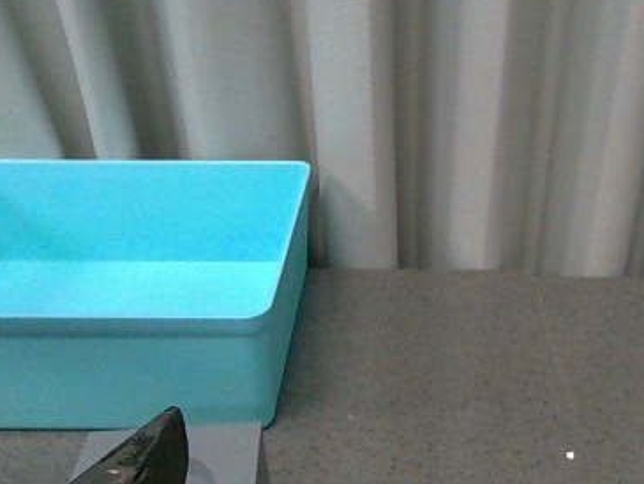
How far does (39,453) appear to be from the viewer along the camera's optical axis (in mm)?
473

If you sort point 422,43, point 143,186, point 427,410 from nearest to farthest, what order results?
point 427,410
point 422,43
point 143,186

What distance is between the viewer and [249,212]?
2.123ft

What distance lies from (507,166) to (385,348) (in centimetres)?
19.4

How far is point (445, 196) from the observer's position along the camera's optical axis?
2.097 ft

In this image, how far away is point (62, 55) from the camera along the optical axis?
24.60 inches

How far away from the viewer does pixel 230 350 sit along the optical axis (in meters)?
0.433

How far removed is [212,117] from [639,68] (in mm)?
355

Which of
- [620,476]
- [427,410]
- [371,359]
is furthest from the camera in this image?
[371,359]

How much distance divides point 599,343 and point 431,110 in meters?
0.242

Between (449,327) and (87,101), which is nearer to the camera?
(449,327)

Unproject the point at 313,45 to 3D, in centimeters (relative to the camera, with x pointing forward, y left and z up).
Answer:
(57.2, 0.6, 15.7)

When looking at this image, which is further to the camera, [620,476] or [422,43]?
[422,43]

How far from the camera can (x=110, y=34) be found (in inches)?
23.83

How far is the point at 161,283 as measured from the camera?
0.646 metres

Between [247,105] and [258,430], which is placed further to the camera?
[247,105]

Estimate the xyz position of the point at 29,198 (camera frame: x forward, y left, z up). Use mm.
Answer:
(663, 260, 38)

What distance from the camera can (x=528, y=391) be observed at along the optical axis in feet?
1.607

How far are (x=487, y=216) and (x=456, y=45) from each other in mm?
152

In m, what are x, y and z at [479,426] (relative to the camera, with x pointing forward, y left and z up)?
(0.463, -0.106, -0.125)

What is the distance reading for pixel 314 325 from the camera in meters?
0.578

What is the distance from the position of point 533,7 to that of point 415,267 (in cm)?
26.2

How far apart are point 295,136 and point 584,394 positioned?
33.6 centimetres
